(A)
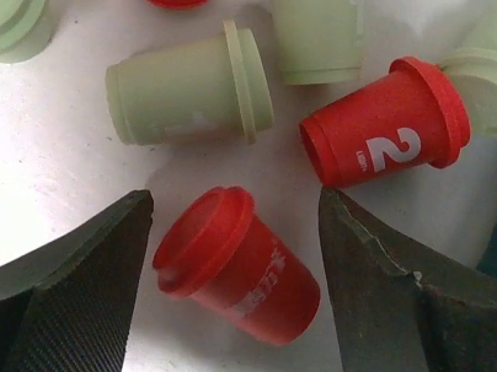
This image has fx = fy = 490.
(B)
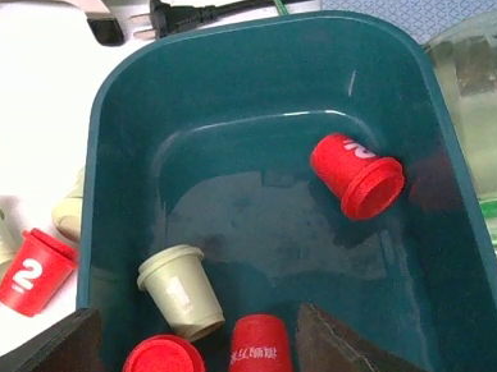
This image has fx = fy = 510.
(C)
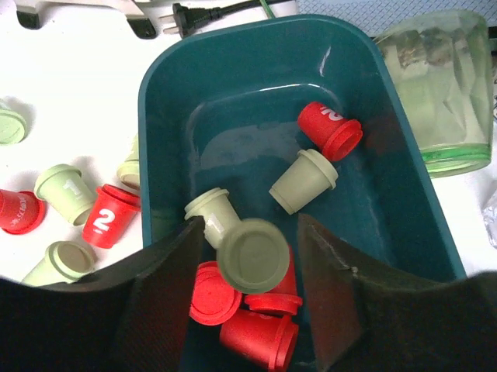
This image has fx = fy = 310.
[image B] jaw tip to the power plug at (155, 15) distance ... 264 millimetres
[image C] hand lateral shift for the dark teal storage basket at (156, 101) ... Left: 62 millimetres
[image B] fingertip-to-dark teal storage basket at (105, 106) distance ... 149 millimetres
